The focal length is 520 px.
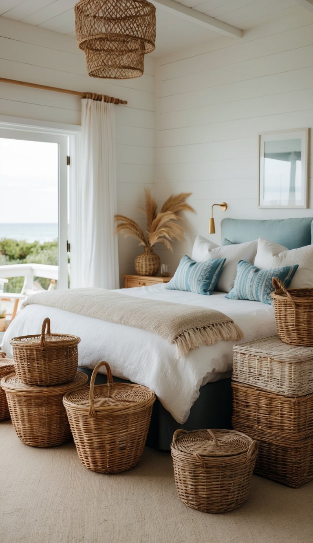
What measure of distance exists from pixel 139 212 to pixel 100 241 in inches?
26.6

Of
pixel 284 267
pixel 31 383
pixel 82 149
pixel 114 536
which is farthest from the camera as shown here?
pixel 82 149

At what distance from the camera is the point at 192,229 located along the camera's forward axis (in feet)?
16.7

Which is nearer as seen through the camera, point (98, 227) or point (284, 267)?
point (284, 267)

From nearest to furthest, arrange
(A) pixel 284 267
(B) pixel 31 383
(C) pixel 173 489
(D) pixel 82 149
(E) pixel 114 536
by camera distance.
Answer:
(E) pixel 114 536 < (C) pixel 173 489 < (B) pixel 31 383 < (A) pixel 284 267 < (D) pixel 82 149

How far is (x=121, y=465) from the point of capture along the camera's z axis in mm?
2572

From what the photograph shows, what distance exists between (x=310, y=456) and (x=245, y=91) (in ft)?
10.4

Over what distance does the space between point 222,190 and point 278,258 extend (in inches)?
53.9

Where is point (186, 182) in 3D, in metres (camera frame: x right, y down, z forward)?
(0.30, -0.87, 5.14)

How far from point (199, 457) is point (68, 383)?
1027 millimetres

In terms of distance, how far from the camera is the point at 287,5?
403 centimetres

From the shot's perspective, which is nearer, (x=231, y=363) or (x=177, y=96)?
(x=231, y=363)

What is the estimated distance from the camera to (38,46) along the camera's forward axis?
14.6 feet

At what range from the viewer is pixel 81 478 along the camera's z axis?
2527 millimetres

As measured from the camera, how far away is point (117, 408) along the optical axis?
248 cm

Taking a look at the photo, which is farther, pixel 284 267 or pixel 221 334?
pixel 284 267

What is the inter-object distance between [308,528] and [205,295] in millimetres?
2027

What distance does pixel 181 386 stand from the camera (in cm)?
264

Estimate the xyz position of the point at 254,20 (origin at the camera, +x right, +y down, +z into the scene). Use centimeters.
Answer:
(80, -206, 429)

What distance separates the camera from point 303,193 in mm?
4133

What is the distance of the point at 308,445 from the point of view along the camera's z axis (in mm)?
2527

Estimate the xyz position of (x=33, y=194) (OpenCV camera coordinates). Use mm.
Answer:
(-1094, -682, 4652)

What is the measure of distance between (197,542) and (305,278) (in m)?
1.91
